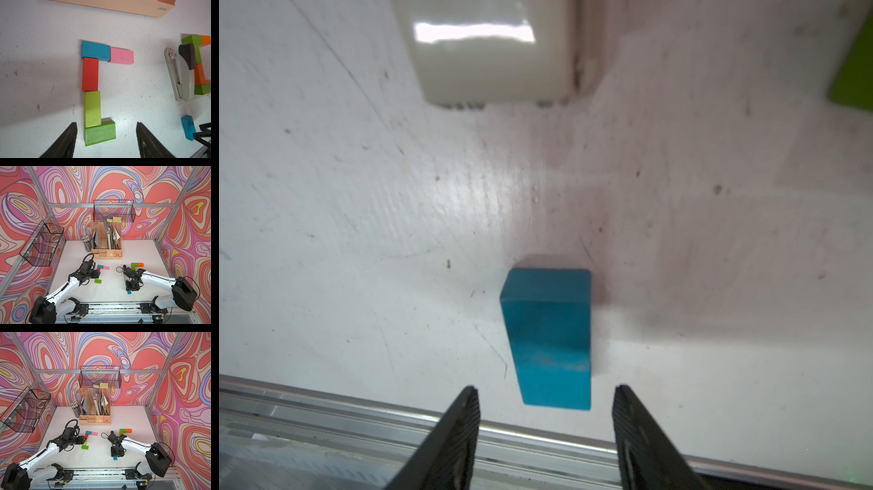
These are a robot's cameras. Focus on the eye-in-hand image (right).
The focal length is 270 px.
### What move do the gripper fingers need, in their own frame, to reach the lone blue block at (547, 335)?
I'd say 2 mm left, 20 mm up and 8 mm forward.

